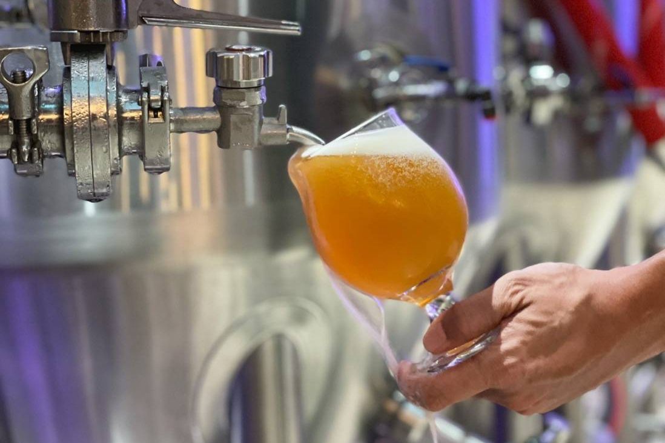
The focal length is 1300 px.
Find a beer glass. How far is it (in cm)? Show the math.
Pixel: (386, 218)
Endpoints: (340, 137), (462, 360)
Span in the image = √((462 - 340)² + (360 - 137)²) = 254 px
Actual span ≈ 16.2 cm
Distance from the camera = focal length × actual span / span in the image = 1300 × 16.2 / 254 = 82.9 cm
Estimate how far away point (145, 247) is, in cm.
96.2
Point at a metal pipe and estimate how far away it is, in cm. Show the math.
Pixel: (195, 120)
Endpoints: (171, 120), (221, 120)
Span in the image = 221 - 171 = 50 px
Actual span ≈ 3.1 cm
Distance from the camera = focal length × actual span / span in the image = 1300 × 3.1 / 50 = 80.6 cm
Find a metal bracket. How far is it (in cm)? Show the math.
Pixel: (155, 115)
Endpoints: (152, 55), (157, 173)
Span in the image = √((157 - 152)² + (173 - 55)²) = 118 px
Actual span ≈ 7.2 cm
Distance from the camera = focal length × actual span / span in the image = 1300 × 7.2 / 118 = 79.3 cm
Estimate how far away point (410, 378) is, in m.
0.835
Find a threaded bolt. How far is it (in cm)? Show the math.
Pixel: (22, 123)
Endpoints: (19, 69), (25, 162)
Span in the image = √((25 - 19)² + (162 - 69)²) = 93 px
Actual span ≈ 5.5 cm
Distance from the camera = focal length × actual span / span in the image = 1300 × 5.5 / 93 = 76.9 cm
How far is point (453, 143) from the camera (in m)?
1.128
